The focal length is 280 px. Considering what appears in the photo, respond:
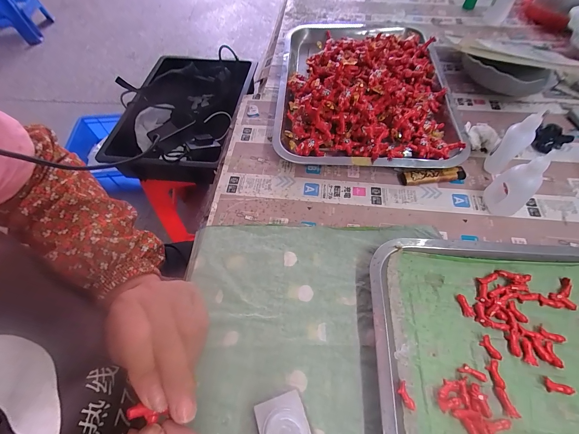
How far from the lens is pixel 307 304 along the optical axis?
0.962 ft

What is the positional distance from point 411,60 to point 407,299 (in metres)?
0.377

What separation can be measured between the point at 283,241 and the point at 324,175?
0.114 meters

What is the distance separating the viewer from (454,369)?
0.842 feet

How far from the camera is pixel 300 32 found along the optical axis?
537 millimetres

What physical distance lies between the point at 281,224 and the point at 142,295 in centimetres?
16.9

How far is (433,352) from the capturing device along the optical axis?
0.263 m

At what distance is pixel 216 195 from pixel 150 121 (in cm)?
57.6

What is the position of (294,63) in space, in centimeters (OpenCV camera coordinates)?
(1.0, -28.1, 50.5)

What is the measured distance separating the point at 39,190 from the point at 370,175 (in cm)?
38.6

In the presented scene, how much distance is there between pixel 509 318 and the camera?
0.273 metres

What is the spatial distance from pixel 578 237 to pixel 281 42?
1.856 ft

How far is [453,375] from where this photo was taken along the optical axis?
254 mm

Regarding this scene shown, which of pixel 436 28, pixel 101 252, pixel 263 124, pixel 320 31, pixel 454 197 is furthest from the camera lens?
pixel 436 28

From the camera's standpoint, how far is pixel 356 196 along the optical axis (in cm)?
36.0

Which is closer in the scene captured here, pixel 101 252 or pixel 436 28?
pixel 101 252

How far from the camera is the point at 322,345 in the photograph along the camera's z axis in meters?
0.271

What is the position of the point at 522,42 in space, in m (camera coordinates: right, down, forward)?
(0.432, -0.325, 0.513)

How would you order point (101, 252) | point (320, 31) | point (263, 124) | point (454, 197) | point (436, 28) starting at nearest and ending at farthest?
point (101, 252) < point (454, 197) < point (263, 124) < point (320, 31) < point (436, 28)

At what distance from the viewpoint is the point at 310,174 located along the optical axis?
380 mm

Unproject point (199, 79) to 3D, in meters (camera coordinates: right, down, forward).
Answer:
(-0.263, -0.404, 0.811)

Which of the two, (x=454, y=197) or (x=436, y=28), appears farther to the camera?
(x=436, y=28)

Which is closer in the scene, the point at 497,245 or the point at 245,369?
the point at 245,369
